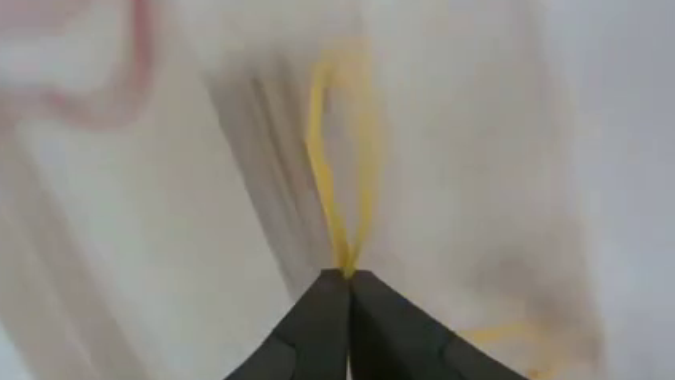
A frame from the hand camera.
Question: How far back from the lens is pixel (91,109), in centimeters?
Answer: 13.7 centimeters

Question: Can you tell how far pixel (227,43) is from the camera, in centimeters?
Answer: 13.4 centimeters

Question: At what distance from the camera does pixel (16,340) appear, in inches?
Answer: 6.2 inches

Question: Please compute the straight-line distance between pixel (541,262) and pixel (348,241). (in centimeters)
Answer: 5.7 centimeters

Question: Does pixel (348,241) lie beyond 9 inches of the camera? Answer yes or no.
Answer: No

